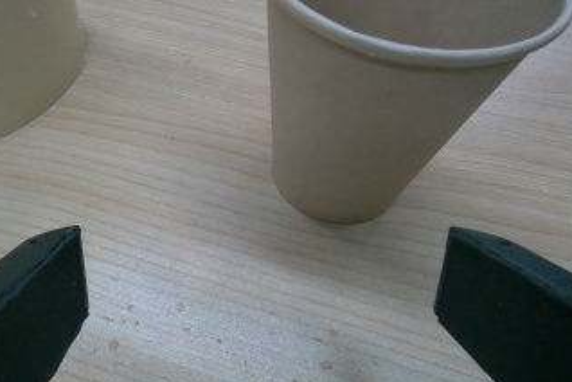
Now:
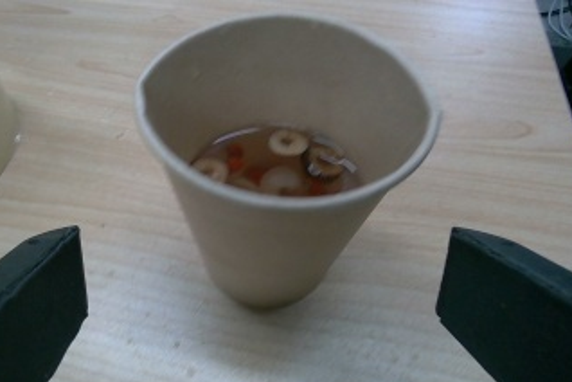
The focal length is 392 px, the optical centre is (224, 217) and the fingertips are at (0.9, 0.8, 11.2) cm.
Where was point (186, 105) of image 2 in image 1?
out of view
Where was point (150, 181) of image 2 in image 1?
[220, 104]
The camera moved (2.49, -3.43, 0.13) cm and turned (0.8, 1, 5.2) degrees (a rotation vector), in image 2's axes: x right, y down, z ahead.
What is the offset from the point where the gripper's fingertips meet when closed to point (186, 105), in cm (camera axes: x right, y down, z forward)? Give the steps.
Match in image 1: out of view, so can't triangulate
Estimated depth ≈ 12.4 cm
Right of the camera = (x − centre x) × depth ÷ focal length = (186 − 224) × 12.4 ÷ 392 = -1.2 cm
Down from the camera = (y − centre y) × depth ÷ focal length = (105 − 217) × 12.4 ÷ 392 = -3.5 cm
From the fingertips = (right, down, depth) − fingertips = (-1.2, -3.5, 12.4) − (0.9, 0.8, 11.2) = (-2.1, -4.3, 1.2) cm
Between the fingers? no
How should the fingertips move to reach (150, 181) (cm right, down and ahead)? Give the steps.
Match in image 1: (220, 104)
Lens distortion: small
Without the rotation = (220, 104) rotated by (-0.8, -1, -5.2) degrees = (203, 111)
Shift in y = 111 − 181 = -70 px
Pixels from centre = 111 − 217 = -106 px
Depth = (focal length × move down − pixels from centre × move ahead) ÷ shift = (392 × (-3.43) − (-106) × 0.13) ÷ (-70) = (-1344.56 − (-13.78)) ÷ (-70) = -1330.78 ÷ (-70) = 19.0 cm
Right of the camera = (x − centre x) × depth ÷ focal length = (150 − 224) × 19.0 ÷ 392 = -3.6 cm
Down from the camera = (y − centre y) × depth ÷ focal length = (181 − 217) × 19.0 ÷ 392 = -1.7 cm
From the fingertips = (right, down, depth) − fingertips = (-3.6, -1.7, 19.0) − (0.9, 0.8, 11.2) = (-4.5, -2.5, 7.8) cm
Between the fingers? no
